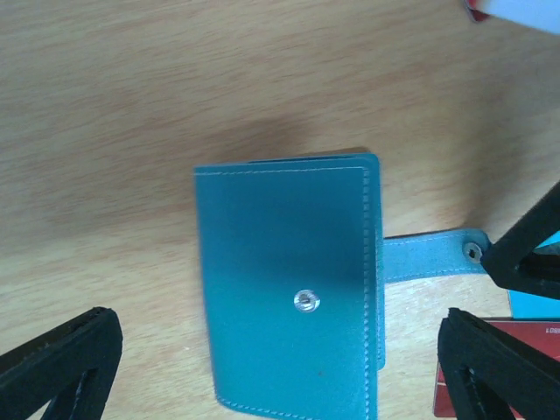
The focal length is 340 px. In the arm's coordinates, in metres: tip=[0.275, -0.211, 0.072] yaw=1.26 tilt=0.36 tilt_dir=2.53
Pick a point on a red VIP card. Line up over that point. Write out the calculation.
Red VIP card: pixel (541, 334)
Where the gripper would land: (269, 285)
Gap right in the image ≈ 0.139 m
Gap up in the image ≈ -0.037 m
Image right, in the arm's axes = (cos(yaw), sin(yaw)) = (cos(1.26), sin(1.26)) = (0.306, 0.952)
Image up, in the arm's axes = (-sin(yaw), cos(yaw)) = (-0.952, 0.306)
Move = gap right * image right + gap up * image up = 0.139 * (0.306, 0.952) + (-0.037) * (-0.952, 0.306) = (0.078, 0.121) m
Goal = tip + move = (0.275, -0.211) + (0.078, 0.121) = (0.353, -0.090) m
Distance to move = sqrt(0.078^2 + 0.121^2) = 0.144 m
Lined up to begin with (within 0.02 m)? 0.144 >= 0.02, so no
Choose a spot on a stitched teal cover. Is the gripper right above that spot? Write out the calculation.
Stitched teal cover: pixel (289, 227)
Where the gripper would land: (269, 285)
Gap right in the image ≈ 0.006 m
Gap up in the image ≈ 0.023 m
Image right, in the arm's axes = (cos(yaw), sin(yaw)) = (cos(1.26), sin(1.26)) = (0.306, 0.952)
Image up, in the arm's axes = (-sin(yaw), cos(yaw)) = (-0.952, 0.306)
Move = gap right * image right + gap up * image up = 0.006 * (0.306, 0.952) + 0.023 * (-0.952, 0.306) = (-0.020, 0.013) m
Goal = tip + move = (0.275, -0.211) + (-0.020, 0.013) = (0.255, -0.198) m
Distance to move = sqrt((-0.020)^2 + 0.013^2) = 0.024 m
Lined up (within 0.02 m)? 0.024 >= 0.02, so no
